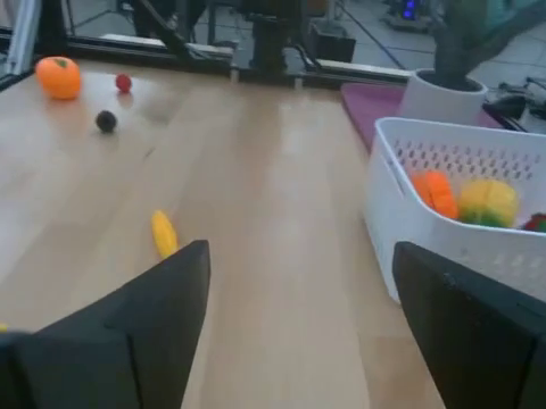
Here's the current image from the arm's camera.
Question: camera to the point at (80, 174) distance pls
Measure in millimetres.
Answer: 351

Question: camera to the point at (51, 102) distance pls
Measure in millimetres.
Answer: 473

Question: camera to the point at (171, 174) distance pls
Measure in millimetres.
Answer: 372

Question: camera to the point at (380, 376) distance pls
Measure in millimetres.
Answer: 225

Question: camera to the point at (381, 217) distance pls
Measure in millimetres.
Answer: 287

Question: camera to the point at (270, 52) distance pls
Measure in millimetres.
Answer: 606

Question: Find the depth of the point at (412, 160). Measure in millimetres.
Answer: 344

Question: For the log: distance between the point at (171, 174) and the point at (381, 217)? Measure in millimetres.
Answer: 210

